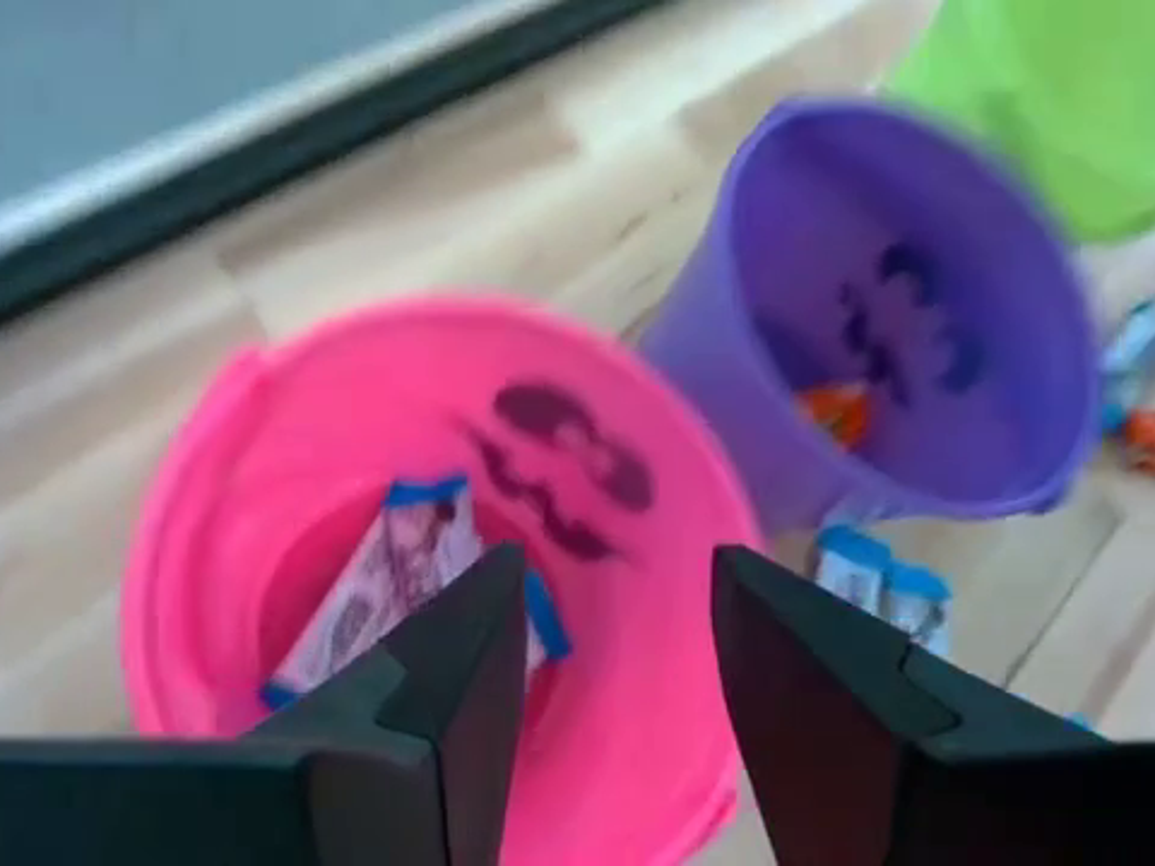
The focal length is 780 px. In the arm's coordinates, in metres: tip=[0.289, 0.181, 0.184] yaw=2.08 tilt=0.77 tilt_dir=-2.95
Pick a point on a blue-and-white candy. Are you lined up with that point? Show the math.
Blue-and-white candy: at (376, 590)
Where the gripper would land, going straight down: (431, 680)
Offset right in the picture ≈ -0.022 m
Offset up in the picture ≈ 0.027 m
Picture right, in the arm's axes = (cos(yaw), sin(yaw)) = (cos(2.08), sin(2.08)) = (-0.487, 0.873)
Picture up, in the arm's axes = (-sin(yaw), cos(yaw)) = (-0.873, -0.487)
Move = offset right × picture right + offset up × picture up = -0.022 × (-0.487, 0.873) + 0.027 × (-0.873, -0.487) = (-0.013, -0.032) m
New position = tip + move = (0.289, 0.181) + (-0.013, -0.032) = (0.276, 0.149) m
Length of the move = √((-0.013)² + (-0.032)²) = 0.035 m
Lined up (within 0.02 m)? 0.035 ≥ 0.02, so no
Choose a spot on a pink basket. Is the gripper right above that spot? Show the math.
Pink basket: at (256, 530)
Where the gripper would land, going straight down: (431, 680)
Offset right in the picture ≈ -0.061 m
Offset up in the picture ≈ 0.037 m
Picture right, in the arm's axes = (cos(yaw), sin(yaw)) = (cos(2.08), sin(2.08)) = (-0.487, 0.873)
Picture up, in the arm's axes = (-sin(yaw), cos(yaw)) = (-0.873, -0.487)
Move = offset right × picture right + offset up × picture up = -0.061 × (-0.487, 0.873) + 0.037 × (-0.873, -0.487) = (-0.003, -0.071) m
New position = tip + move = (0.289, 0.181) + (-0.003, -0.071) = (0.286, 0.110) m
Length of the move = √((-0.003)² + (-0.071)²) = 0.071 m
Lined up (within 0.02 m)? 0.071 ≥ 0.02, so no
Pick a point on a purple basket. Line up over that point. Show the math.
Purple basket: at (930, 265)
Where the gripper would land, going straight down: (431, 680)
Offset right in the picture ≈ 0.178 m
Offset up in the picture ≈ 0.154 m
Picture right, in the arm's axes = (cos(yaw), sin(yaw)) = (cos(2.08), sin(2.08)) = (-0.487, 0.873)
Picture up, in the arm's axes = (-sin(yaw), cos(yaw)) = (-0.873, -0.487)
Move = offset right × picture right + offset up × picture up = 0.178 × (-0.487, 0.873) + 0.154 × (-0.873, -0.487) = (-0.221, 0.080) m
New position = tip + move = (0.289, 0.181) + (-0.221, 0.080) = (0.068, 0.261) m
Length of the move = √((-0.221)² + 0.080²) = 0.235 m
Lined up to begin with (within 0.02 m)? 0.235 ≥ 0.02, so no
